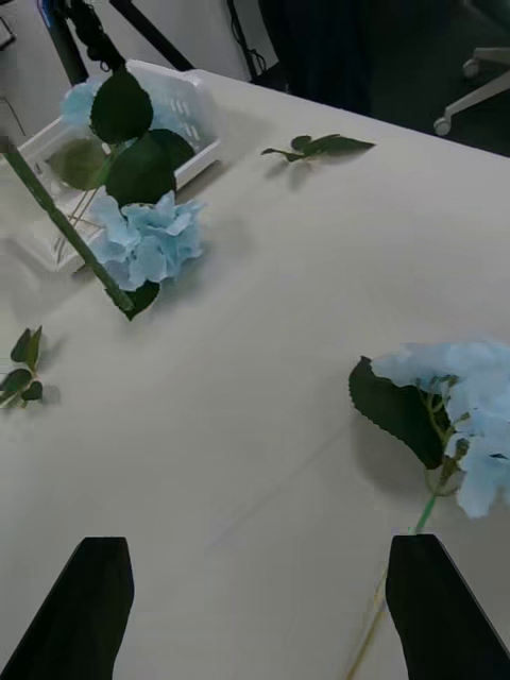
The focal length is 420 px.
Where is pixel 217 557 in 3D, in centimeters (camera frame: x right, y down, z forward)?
(-2.7, 17.8, 34.2)

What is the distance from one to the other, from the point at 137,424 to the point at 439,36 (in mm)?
2499

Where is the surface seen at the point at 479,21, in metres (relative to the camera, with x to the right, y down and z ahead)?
(1.103, -1.534, 1.983)

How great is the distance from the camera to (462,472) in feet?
1.029

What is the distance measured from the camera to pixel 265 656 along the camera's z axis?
0.294m

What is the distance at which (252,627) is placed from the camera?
1.006 ft

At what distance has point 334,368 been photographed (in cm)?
40.1

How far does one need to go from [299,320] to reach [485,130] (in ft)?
5.198

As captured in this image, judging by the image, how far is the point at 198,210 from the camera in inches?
21.15

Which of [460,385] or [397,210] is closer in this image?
[460,385]

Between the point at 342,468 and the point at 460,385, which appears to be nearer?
the point at 460,385

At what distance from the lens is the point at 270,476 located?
365 mm

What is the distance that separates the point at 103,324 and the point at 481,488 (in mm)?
472

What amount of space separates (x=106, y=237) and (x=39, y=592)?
361mm

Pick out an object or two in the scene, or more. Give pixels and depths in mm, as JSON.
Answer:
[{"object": "bloom", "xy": [466, 400], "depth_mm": 255}, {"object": "blue flower", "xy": [80, 102], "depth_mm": 582}]

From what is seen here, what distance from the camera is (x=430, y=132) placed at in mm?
1687

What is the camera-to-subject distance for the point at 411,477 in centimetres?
32.5

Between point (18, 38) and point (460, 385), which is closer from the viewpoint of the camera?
point (460, 385)
